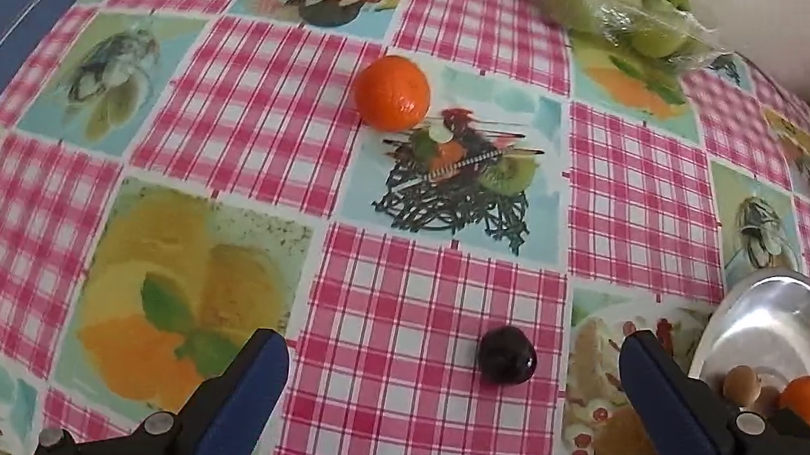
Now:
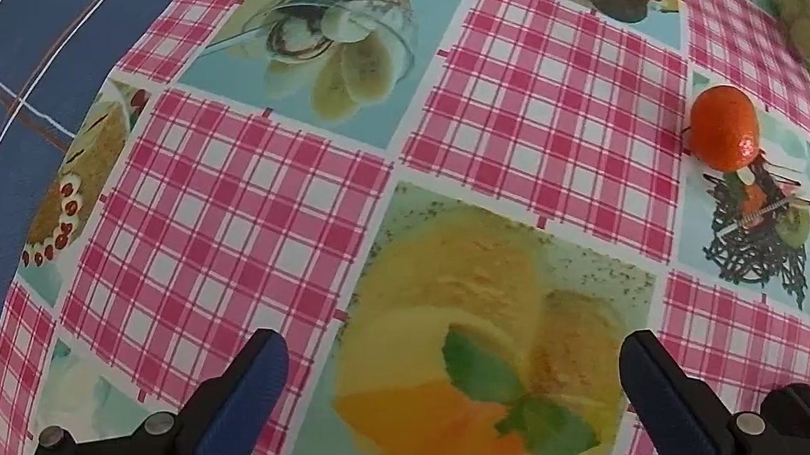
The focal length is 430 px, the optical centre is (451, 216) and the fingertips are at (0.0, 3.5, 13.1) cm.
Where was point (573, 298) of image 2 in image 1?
[234, 249]
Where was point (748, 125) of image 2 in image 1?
[409, 89]
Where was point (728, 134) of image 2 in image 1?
[382, 99]
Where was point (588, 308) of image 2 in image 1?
[246, 257]
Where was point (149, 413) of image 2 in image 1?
out of view
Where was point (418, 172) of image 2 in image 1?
[137, 168]
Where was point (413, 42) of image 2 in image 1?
[154, 77]
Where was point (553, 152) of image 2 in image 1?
[235, 141]
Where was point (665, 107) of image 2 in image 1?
[352, 89]
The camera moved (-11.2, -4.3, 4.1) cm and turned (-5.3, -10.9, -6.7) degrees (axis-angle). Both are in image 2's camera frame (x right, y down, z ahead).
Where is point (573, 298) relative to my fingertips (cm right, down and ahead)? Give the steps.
In image 1: (234, 249)
Lens distortion: too large to triangulate
Estimated depth ≈ 15.8 cm
Right of the camera ≈ 4.7 cm
Down from the camera ≈ 3.1 cm
From the fingertips = (right, down, depth) − fingertips = (4.7, 3.1, 15.8) − (0.0, 3.5, 13.1) = (4.7, -0.4, 2.7) cm
Would closing now pinch that exact spot? no
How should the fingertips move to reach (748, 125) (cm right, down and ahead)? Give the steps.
In image 1: (409, 89)
Lens distortion: too large to triangulate
Estimated depth ≈ 15.9 cm
Right of the camera ≈ 13.6 cm
Down from the camera ≈ -4.1 cm
From the fingertips = (right, down, depth) − fingertips = (13.6, -4.1, 15.9) − (0.0, 3.5, 13.1) = (13.6, -7.6, 2.8) cm
Would closing now pinch that exact spot? no
